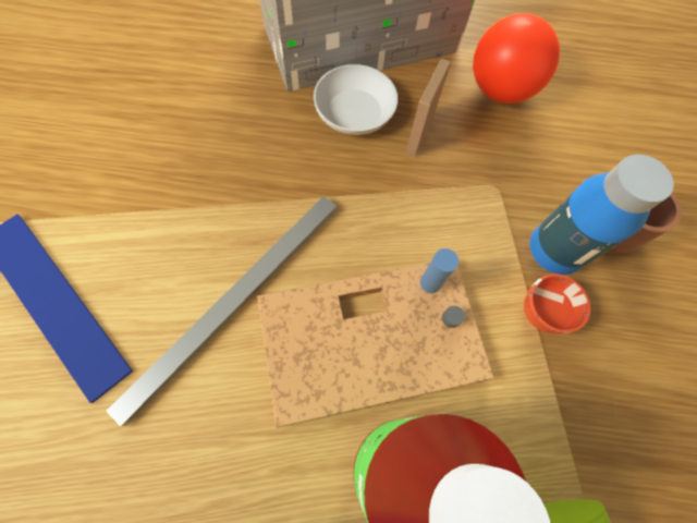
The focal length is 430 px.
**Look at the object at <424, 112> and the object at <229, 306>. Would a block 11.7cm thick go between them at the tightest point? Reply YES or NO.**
NO.

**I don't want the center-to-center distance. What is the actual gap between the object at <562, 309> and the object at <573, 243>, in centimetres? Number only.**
0.9

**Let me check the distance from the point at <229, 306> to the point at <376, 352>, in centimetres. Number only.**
10.2

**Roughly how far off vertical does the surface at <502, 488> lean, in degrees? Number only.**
90

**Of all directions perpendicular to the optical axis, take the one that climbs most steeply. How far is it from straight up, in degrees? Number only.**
68

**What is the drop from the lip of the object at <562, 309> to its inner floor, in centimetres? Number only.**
1.4

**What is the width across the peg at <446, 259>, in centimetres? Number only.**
1.5

